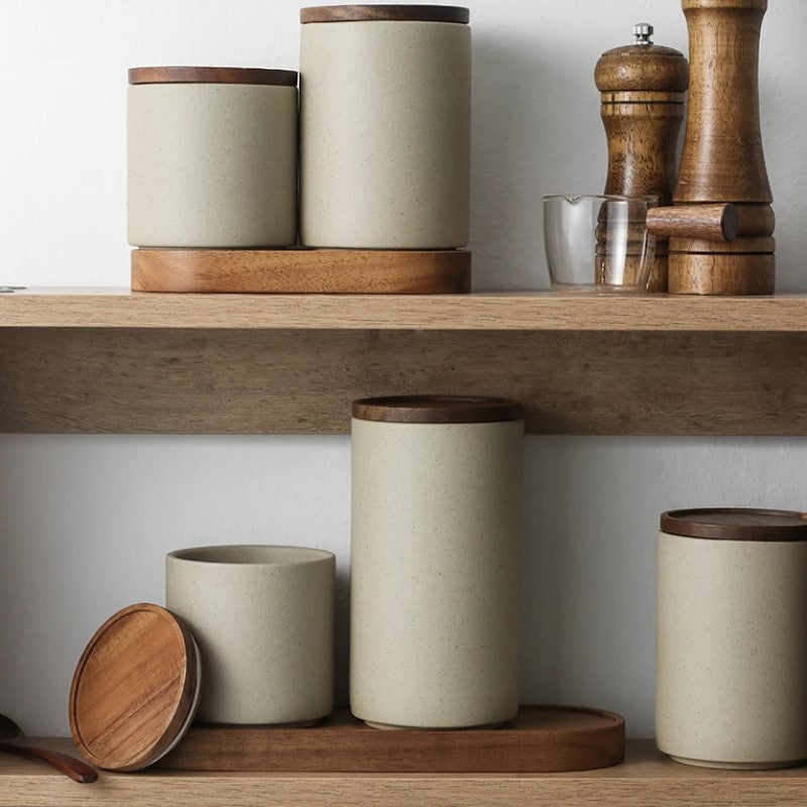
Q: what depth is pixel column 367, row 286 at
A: 126.7 centimetres
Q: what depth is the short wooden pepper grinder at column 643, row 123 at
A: 132.9 centimetres
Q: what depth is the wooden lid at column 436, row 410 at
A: 128.1 centimetres
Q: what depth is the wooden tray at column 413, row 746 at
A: 129.5 centimetres
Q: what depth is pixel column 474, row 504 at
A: 129.0 centimetres
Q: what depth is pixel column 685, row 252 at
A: 128.3 centimetres
